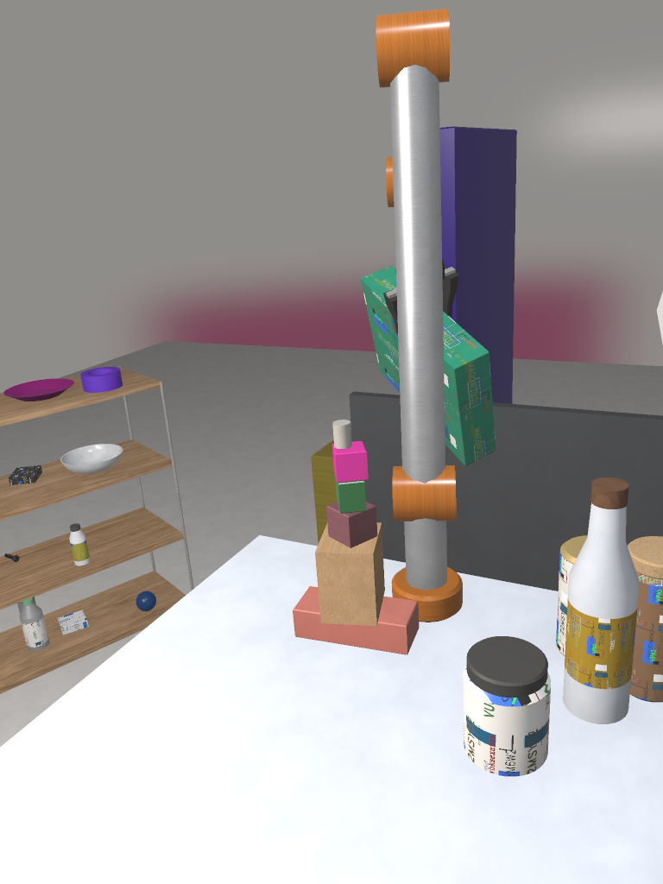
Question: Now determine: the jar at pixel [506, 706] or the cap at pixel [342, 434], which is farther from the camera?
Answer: The more distant is the cap.

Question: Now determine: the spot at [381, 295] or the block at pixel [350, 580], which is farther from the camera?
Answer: The more distant is the spot at [381, 295].

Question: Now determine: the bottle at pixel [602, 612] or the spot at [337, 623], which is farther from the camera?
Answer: The more distant is the spot at [337, 623].

